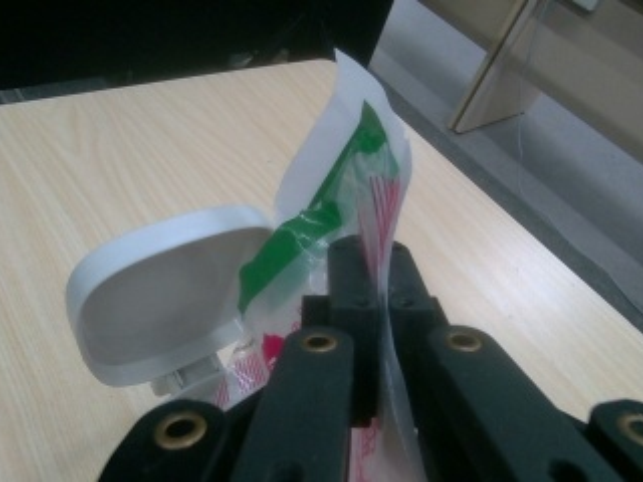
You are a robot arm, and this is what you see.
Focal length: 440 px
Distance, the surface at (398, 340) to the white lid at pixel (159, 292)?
About 9 centimeters.
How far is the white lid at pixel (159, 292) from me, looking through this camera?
About 14 centimeters.
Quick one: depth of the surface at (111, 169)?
About 37 centimeters.
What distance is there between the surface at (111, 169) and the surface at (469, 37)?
About 157 centimeters.
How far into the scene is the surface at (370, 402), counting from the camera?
About 8 centimeters.
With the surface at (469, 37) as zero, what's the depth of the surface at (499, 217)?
About -112 centimeters.
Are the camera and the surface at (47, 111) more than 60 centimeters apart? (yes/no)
No.
